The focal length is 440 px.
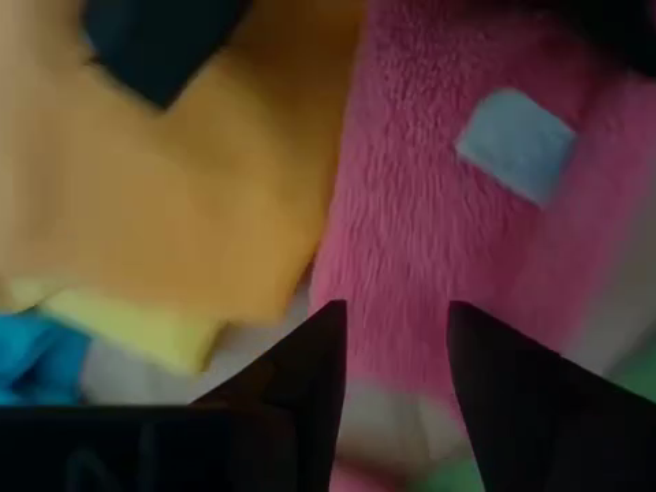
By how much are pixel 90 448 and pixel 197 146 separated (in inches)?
4.62

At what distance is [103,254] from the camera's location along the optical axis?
163 mm

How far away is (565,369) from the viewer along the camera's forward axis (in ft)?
0.22

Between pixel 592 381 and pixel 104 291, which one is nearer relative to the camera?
pixel 592 381

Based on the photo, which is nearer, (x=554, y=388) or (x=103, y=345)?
(x=554, y=388)

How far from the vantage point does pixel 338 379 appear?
85mm

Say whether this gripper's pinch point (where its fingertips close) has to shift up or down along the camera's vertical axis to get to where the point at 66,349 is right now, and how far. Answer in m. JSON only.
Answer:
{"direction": "down", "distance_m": 0.036}

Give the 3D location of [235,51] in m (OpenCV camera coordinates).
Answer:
(-0.026, -0.056, 0.130)

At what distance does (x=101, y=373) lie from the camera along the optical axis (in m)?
0.25

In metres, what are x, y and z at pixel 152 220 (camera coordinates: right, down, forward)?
(-0.059, -0.009, 0.154)

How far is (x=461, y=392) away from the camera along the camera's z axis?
0.299 ft

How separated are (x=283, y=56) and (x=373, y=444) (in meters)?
0.15

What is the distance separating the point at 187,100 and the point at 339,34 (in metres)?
0.05

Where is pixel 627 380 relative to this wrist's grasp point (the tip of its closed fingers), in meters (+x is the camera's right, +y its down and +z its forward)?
(0.071, 0.021, 0.017)

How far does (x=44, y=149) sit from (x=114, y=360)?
13.1 cm

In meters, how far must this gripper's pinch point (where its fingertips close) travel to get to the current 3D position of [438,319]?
0.02

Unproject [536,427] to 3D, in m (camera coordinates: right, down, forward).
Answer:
(0.030, 0.026, 0.061)

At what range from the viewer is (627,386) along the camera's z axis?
0.12 meters

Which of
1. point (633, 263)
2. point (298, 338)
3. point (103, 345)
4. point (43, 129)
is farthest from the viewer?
point (103, 345)

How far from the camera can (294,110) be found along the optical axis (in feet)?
0.44

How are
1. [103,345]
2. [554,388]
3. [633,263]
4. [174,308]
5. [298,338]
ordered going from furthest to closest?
[103,345] > [174,308] > [633,263] > [298,338] > [554,388]

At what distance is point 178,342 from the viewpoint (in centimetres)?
19.0

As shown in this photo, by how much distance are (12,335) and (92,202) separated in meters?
0.14

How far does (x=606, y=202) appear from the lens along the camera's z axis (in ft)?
0.40

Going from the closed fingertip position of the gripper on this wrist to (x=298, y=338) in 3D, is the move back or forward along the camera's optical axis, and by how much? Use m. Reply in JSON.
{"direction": "back", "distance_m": 0.025}

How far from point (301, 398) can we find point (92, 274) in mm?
134

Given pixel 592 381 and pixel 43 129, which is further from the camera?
pixel 43 129
